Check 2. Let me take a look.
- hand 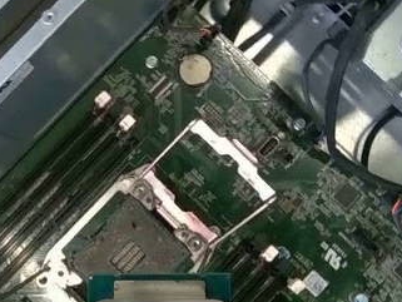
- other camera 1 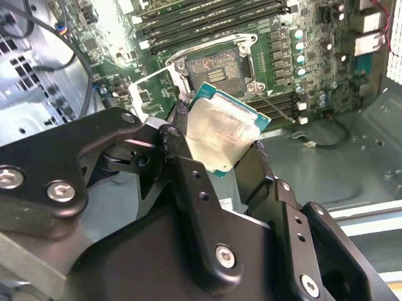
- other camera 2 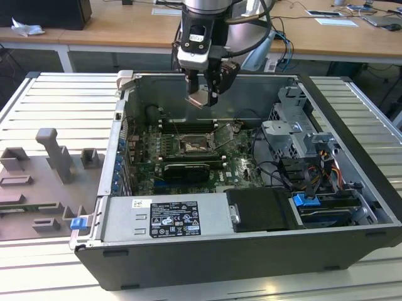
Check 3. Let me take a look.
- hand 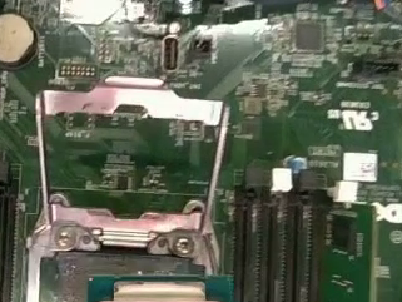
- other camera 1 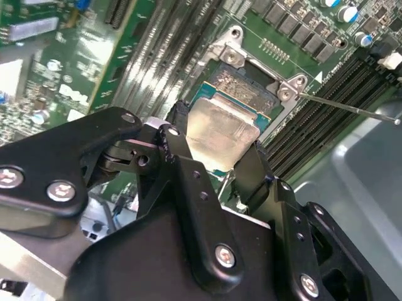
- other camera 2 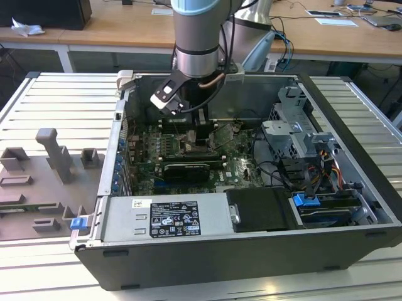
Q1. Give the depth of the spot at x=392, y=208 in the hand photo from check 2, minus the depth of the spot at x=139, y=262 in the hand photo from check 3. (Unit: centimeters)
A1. 13.5 cm

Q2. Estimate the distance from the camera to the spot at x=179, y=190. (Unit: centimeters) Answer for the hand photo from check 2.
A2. 31.2 cm

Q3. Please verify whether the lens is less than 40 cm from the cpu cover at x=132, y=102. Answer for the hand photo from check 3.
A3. Yes

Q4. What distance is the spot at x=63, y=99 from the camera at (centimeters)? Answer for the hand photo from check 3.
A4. 19.1 cm

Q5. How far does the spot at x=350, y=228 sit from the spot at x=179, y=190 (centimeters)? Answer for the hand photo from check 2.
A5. 10.8 cm

